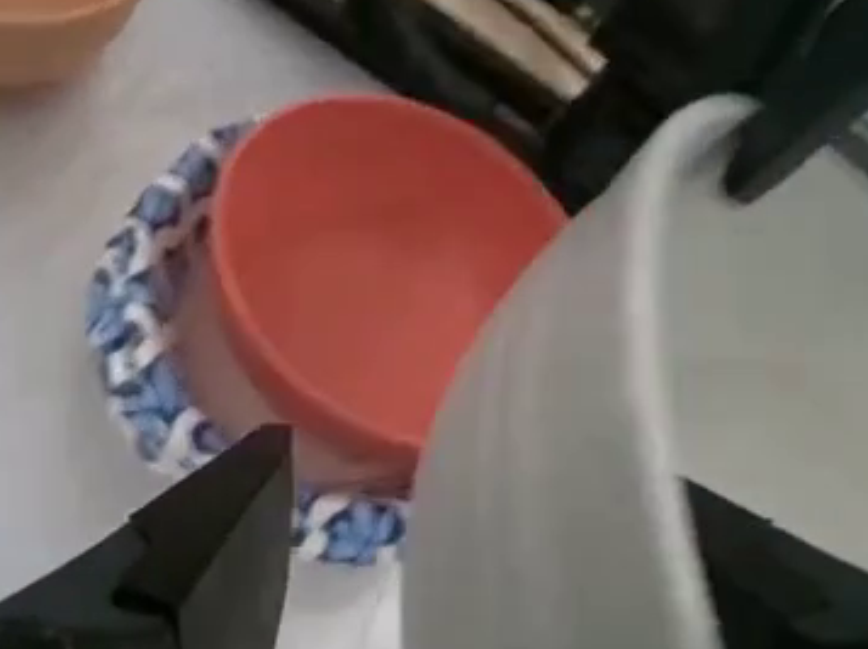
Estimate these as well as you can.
1. Where is the blue-patterned bowl at pixel (346, 531) left-right relative to the gripper fingers, and how far in mm?
left: 11 mm
2. Up or down from the gripper's aim in the wrist cam: how far to the blue-patterned bowl at pixel (346, 531) in mm?
down: 100 mm
